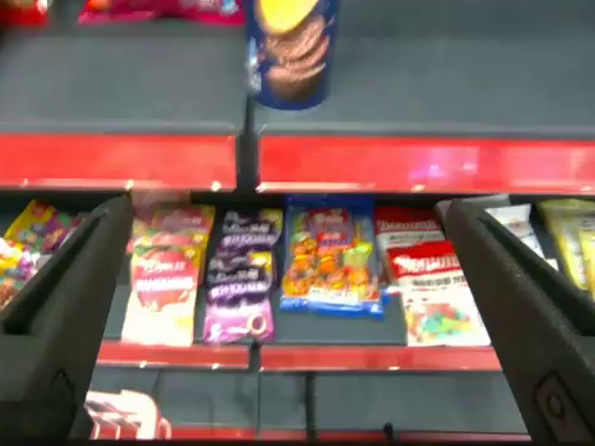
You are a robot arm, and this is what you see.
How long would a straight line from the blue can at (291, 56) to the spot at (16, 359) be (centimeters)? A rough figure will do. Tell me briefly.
The blue can at (291, 56) and the spot at (16, 359) sit about 25cm from each other.
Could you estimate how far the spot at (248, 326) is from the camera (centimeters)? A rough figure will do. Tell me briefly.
In camera coordinates, the spot at (248, 326) has a depth of 62cm.
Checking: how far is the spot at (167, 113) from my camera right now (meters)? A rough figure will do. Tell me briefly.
The spot at (167, 113) has a depth from the camera of 0.30m.
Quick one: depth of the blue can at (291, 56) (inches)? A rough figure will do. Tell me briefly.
The blue can at (291, 56) sits 11in from the camera.
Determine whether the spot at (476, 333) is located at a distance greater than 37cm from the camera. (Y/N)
Y
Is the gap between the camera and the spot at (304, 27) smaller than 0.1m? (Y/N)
N
